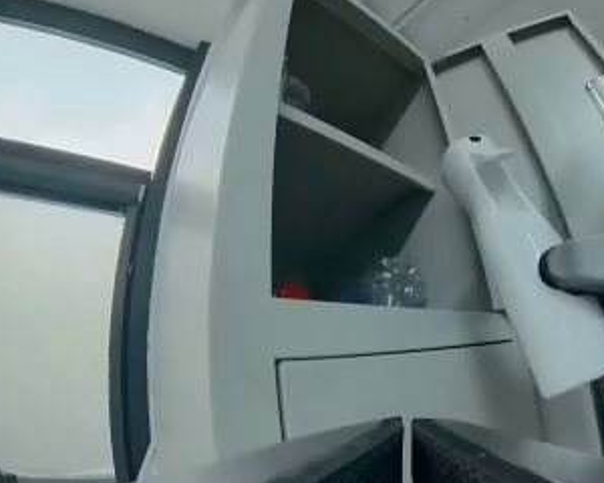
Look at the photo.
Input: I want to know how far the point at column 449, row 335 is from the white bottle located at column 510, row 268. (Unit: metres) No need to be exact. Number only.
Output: 0.08
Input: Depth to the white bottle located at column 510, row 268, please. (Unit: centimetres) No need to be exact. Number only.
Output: 15
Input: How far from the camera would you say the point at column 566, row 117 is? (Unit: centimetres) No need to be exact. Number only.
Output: 28
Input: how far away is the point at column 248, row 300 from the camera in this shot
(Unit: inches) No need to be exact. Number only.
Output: 6
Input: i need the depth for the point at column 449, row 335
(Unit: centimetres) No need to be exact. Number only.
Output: 21
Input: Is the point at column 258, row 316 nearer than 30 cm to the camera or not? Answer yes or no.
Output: Yes.
